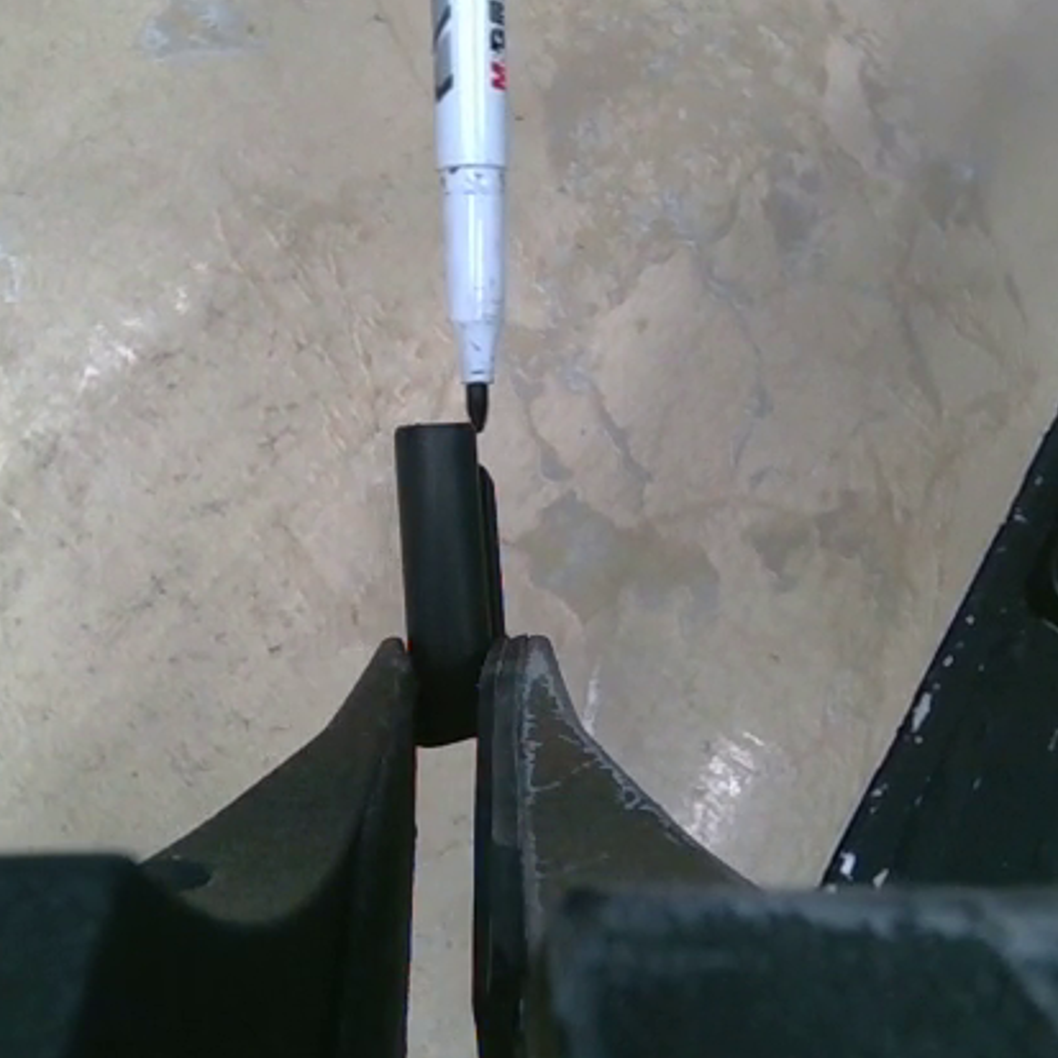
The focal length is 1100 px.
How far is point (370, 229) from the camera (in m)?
0.272
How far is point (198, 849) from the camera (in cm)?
7.8
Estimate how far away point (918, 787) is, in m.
0.250
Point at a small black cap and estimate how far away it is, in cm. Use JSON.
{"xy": [447, 580], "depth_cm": 13.7}
